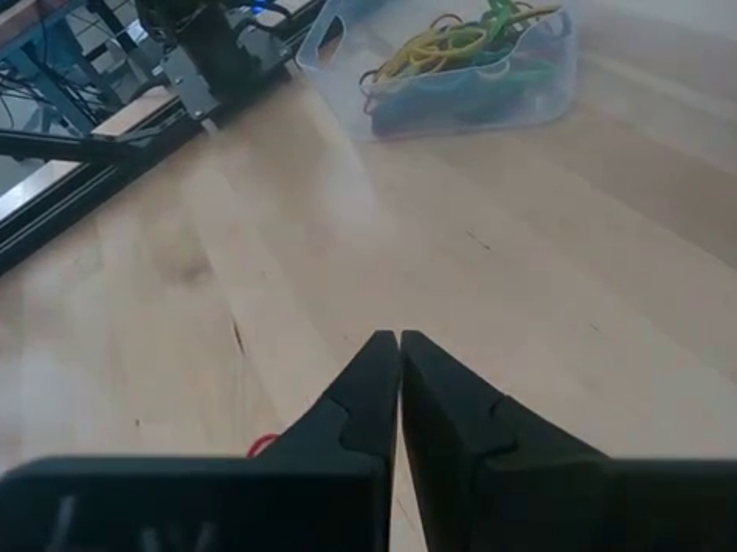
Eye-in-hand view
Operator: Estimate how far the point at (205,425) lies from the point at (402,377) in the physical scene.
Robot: 0.249 meters
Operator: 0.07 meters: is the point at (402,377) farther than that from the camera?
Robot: yes
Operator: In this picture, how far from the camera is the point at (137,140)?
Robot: 0.521 meters
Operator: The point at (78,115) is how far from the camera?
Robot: 1.632 meters
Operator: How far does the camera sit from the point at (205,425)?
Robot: 0.311 meters
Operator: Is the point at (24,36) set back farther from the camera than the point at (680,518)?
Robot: yes
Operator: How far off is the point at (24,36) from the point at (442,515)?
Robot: 1.808 meters
